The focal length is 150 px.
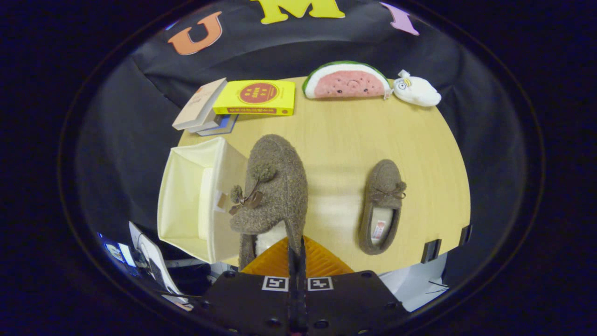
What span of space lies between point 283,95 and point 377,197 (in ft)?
1.435

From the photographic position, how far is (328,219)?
1.031ft

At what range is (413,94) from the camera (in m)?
0.356

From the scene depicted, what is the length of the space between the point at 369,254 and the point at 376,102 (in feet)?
1.769

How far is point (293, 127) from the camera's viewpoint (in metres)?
0.434

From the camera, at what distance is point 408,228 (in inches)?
10.89

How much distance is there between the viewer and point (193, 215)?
33.2 centimetres

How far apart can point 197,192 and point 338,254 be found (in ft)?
1.399

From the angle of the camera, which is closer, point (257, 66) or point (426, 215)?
point (426, 215)

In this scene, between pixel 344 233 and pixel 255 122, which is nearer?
pixel 344 233

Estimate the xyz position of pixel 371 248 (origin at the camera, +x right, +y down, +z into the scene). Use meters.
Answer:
(0.130, 0.169, 0.225)

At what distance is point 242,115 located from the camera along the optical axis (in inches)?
19.12

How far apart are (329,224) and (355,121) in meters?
0.350

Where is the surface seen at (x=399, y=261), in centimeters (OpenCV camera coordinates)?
(23.8, 25.7, 24.1)

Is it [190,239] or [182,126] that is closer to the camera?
[190,239]

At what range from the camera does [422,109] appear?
414 mm

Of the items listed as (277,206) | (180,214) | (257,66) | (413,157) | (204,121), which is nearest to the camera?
(277,206)

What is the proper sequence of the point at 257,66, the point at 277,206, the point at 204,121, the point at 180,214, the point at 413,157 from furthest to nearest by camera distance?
the point at 257,66, the point at 204,121, the point at 413,157, the point at 180,214, the point at 277,206

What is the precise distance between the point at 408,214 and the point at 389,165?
158 mm

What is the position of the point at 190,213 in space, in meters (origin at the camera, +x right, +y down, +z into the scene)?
(-0.320, 0.143, 0.322)

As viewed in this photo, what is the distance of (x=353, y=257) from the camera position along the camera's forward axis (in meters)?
0.267

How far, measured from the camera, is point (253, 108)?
16.09 inches

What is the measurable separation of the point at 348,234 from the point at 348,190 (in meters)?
0.117
